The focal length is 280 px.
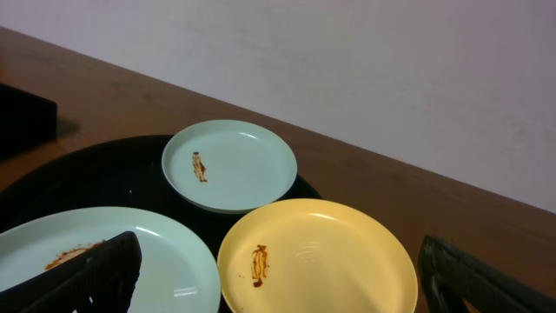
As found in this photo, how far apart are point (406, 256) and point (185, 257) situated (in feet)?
0.732

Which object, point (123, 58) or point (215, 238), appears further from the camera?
point (123, 58)

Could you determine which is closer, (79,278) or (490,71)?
(79,278)

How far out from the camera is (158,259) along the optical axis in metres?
0.273

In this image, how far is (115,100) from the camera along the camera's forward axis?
56.1 centimetres

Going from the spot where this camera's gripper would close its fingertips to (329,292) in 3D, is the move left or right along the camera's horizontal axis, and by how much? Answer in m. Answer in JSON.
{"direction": "right", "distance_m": 0.054}

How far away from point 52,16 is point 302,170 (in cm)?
76.2

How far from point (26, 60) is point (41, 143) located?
15.84 inches

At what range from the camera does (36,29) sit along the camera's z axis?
29.48 inches

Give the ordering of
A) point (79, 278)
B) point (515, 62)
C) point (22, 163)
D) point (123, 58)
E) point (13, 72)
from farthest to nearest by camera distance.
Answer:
point (123, 58), point (13, 72), point (515, 62), point (22, 163), point (79, 278)

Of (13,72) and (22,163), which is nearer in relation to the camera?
(22,163)

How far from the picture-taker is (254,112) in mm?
651

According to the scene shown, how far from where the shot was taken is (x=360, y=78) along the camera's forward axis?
1.809 ft

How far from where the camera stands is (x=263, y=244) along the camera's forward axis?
307mm

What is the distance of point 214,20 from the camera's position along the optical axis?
581 millimetres

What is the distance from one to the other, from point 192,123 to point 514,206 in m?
0.646

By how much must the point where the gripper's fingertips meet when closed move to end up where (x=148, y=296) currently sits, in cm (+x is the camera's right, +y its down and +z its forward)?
(-11.0, 8.8, 14.7)

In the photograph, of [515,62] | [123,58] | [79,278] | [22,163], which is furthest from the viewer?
[123,58]

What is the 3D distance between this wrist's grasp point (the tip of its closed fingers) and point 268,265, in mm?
210

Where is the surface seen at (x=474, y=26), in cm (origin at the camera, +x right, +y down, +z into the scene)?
(33.6, -21.7, 47.0)

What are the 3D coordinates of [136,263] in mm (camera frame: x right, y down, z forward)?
(-46, 35, 92)

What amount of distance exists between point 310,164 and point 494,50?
371 mm

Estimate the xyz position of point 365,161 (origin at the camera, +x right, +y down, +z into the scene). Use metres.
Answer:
(0.182, 0.012, 0.572)

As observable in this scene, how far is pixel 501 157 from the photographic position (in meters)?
0.550

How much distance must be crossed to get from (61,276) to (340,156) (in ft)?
1.734

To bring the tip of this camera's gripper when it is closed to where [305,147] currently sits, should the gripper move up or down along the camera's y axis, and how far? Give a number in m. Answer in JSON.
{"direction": "up", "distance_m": 0.051}

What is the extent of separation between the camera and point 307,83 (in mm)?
584
